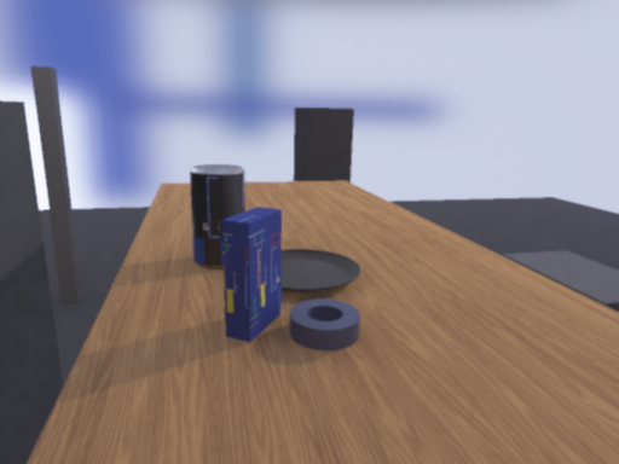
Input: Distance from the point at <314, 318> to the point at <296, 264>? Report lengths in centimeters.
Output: 16.5 cm
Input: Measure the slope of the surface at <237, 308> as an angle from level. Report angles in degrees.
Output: 90 degrees
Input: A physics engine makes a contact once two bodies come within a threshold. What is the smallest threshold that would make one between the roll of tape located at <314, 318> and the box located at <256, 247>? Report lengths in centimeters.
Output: 2.0 cm
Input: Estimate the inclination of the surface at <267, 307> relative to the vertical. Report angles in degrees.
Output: 0 degrees
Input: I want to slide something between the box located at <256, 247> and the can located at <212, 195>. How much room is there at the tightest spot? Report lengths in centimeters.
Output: 12.4 cm
